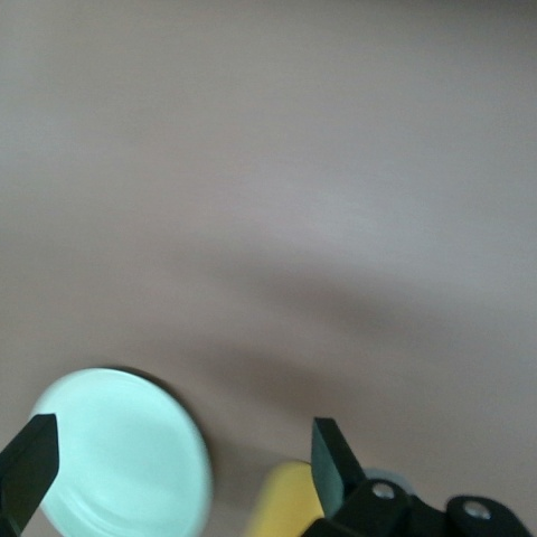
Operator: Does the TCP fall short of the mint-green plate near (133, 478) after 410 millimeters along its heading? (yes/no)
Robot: no
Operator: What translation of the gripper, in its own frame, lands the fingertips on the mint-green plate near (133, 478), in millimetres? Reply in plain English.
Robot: In the end effector's own frame, reaching the mint-green plate near (133, 478) takes a move of 72 millimeters left, 182 millimeters down and 255 millimeters forward.
